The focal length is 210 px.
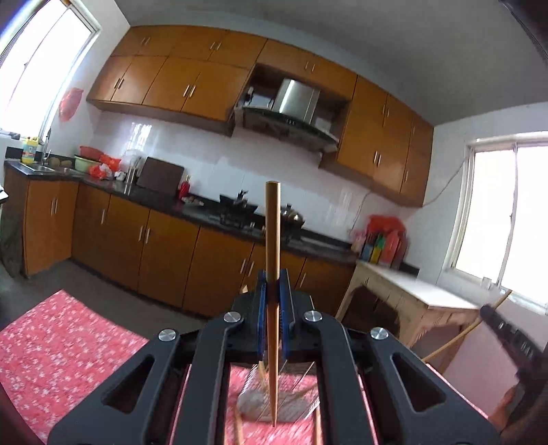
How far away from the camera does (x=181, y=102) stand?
53.99 inches

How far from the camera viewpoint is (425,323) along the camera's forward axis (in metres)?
0.738

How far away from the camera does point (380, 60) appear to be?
1386mm

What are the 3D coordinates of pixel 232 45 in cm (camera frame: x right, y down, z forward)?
(-35.8, -155.6, 134.9)

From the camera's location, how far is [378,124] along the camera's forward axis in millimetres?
1625

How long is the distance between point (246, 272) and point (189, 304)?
0.506 meters

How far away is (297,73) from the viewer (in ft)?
4.813

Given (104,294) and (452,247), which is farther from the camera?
(452,247)

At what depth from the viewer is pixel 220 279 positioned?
4.559ft

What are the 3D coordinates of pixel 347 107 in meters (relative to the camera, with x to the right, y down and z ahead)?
(0.661, -1.033, 1.613)

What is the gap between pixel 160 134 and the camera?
1725 mm

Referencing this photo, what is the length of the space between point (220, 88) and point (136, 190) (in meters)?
1.077

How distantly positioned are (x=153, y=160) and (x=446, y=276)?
2.801m

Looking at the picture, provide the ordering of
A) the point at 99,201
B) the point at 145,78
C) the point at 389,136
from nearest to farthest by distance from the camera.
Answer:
1. the point at 99,201
2. the point at 145,78
3. the point at 389,136

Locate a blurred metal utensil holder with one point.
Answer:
(296, 406)

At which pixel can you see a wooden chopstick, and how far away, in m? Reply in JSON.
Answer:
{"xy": [272, 239], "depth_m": 0.098}

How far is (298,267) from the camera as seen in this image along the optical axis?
145.6 cm

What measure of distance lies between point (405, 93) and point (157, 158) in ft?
8.689

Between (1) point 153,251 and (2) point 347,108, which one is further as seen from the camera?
(2) point 347,108
